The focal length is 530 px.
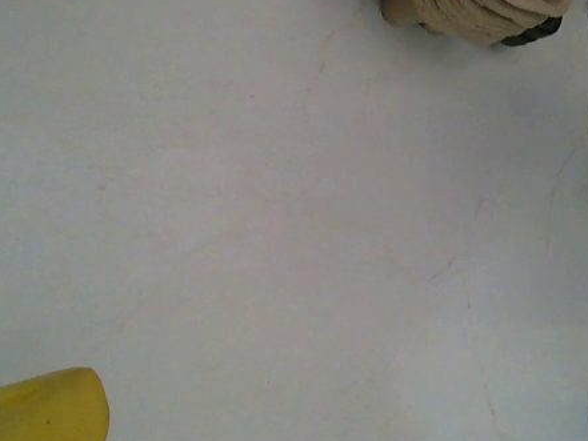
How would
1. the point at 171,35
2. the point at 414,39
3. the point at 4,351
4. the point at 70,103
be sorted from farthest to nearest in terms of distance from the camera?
1. the point at 414,39
2. the point at 171,35
3. the point at 70,103
4. the point at 4,351

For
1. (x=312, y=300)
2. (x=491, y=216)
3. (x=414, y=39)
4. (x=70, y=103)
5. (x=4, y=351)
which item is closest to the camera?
(x=4, y=351)

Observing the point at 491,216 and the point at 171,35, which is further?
the point at 491,216

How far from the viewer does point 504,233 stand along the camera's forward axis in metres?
0.39

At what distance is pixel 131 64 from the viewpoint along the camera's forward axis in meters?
0.23

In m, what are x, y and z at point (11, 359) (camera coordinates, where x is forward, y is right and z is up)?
(0.191, -0.097, -0.048)

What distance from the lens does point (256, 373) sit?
0.817 ft

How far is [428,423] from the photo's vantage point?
12.46 inches

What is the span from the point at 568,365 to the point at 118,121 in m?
0.41

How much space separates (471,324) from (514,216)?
10.5 centimetres

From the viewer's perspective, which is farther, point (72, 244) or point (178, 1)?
point (178, 1)

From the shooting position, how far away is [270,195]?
26.5 centimetres

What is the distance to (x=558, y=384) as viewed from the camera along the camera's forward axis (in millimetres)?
416

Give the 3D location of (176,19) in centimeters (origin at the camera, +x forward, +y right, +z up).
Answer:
(24.4, -5.4, 9.3)

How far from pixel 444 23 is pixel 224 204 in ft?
0.56

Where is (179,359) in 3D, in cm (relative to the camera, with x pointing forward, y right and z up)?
(22.7, -4.8, -5.8)

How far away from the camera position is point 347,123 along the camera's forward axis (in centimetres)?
30.3

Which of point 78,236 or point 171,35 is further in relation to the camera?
point 171,35

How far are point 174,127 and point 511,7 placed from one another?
0.640 ft

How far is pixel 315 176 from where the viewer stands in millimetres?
284

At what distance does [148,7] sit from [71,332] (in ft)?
0.46

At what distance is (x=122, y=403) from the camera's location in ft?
0.69

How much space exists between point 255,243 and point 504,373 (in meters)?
0.23
